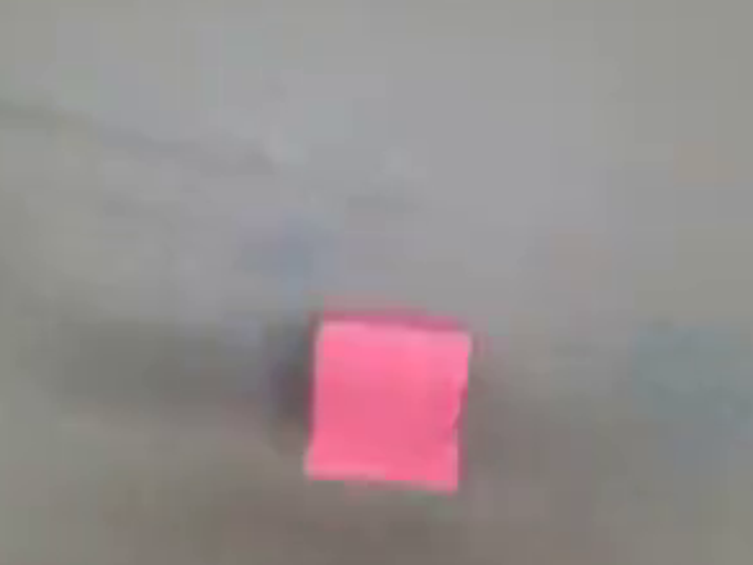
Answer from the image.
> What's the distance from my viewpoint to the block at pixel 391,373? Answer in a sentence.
The depth of the block at pixel 391,373 is 0.388 meters.
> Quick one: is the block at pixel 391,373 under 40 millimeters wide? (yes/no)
No
